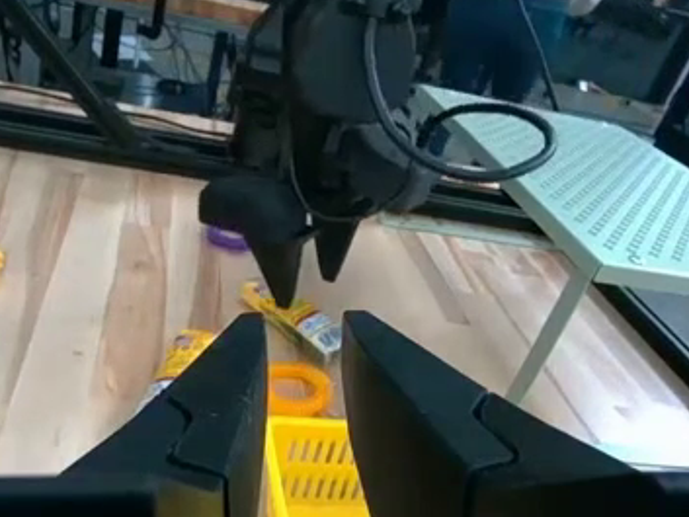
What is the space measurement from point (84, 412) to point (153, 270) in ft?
0.534

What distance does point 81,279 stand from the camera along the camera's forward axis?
46.0 centimetres

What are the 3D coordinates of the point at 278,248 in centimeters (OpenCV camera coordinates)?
(-4.5, -0.7, 42.0)

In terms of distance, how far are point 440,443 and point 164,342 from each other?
15.33 inches

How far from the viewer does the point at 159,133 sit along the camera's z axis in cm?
68.9

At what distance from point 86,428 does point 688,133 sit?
405.6cm

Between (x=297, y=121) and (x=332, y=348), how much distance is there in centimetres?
16.2

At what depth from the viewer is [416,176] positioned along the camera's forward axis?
1.310ft

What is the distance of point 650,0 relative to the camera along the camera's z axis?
3881mm

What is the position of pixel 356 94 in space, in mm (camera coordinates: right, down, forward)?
(5, -86, 333)

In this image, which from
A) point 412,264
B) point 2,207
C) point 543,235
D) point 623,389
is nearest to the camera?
point 2,207

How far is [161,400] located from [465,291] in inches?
22.25

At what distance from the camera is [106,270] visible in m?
0.481

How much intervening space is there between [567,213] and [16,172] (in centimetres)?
47.5

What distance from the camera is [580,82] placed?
4.130 m

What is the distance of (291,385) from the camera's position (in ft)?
1.419

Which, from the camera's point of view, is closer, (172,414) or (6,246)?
(172,414)

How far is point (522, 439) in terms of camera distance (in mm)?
68

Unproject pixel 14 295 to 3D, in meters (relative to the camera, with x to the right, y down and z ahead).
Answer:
(-0.234, 0.027, 0.424)

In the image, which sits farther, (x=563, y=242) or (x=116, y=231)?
(x=116, y=231)

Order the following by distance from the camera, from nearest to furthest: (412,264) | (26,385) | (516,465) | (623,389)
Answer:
(516,465) < (26,385) < (623,389) < (412,264)

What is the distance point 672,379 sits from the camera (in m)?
0.597

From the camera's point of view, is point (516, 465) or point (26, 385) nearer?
point (516, 465)
